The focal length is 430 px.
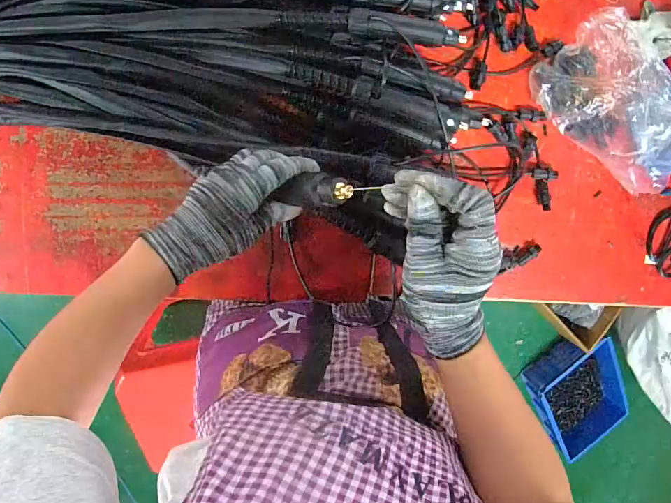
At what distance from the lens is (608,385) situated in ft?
4.360

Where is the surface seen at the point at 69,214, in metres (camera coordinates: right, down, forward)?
(-0.345, -0.057, 0.484)

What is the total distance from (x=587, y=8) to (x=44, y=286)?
915 mm

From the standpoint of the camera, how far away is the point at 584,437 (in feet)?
4.297

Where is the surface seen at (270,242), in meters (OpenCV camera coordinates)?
(-0.079, -0.011, 0.525)

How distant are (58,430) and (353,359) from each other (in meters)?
0.271

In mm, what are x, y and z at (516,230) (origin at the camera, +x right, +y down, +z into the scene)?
(252, -34, 562)

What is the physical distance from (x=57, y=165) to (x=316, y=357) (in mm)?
412

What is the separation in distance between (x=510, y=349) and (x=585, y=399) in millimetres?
429

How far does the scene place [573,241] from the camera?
0.568 metres

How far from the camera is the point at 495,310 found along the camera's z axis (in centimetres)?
134.5

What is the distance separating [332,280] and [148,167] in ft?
0.888

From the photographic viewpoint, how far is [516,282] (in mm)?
578

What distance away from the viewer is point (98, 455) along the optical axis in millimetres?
237

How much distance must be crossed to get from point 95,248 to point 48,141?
161 millimetres

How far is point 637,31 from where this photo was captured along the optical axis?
49.1 centimetres

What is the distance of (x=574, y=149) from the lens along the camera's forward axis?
54.4 centimetres

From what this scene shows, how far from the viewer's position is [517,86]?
52.1 cm
